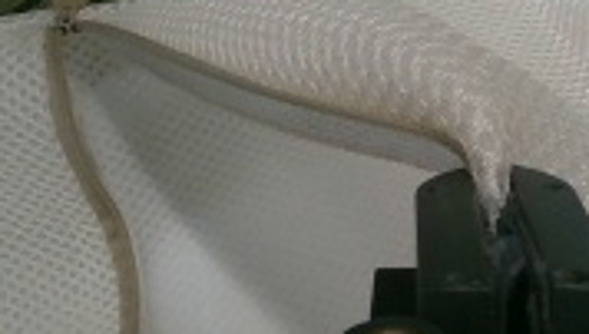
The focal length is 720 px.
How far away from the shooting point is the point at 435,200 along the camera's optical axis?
0.10 meters

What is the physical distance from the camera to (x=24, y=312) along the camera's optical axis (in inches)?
9.16

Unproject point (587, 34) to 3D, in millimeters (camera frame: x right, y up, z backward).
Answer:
(101, 46, -236)

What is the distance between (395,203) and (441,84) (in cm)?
9.3

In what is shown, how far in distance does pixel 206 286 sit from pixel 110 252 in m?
0.03

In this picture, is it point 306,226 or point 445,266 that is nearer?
point 445,266

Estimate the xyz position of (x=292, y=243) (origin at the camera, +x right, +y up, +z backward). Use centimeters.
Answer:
(0.0, -2.4, -22.8)

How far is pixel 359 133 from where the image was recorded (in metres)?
0.16

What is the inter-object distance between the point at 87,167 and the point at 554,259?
18.7 cm

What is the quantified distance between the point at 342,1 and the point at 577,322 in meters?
0.11

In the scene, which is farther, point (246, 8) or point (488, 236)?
point (246, 8)

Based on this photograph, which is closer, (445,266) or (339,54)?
(445,266)

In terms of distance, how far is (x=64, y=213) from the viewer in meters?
0.24

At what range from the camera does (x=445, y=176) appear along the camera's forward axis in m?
0.12

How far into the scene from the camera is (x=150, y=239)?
23.8 cm

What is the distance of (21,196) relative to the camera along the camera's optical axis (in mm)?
241

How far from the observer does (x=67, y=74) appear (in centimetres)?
23.9

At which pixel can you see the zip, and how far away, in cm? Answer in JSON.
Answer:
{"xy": [114, 229], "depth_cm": 23.8}
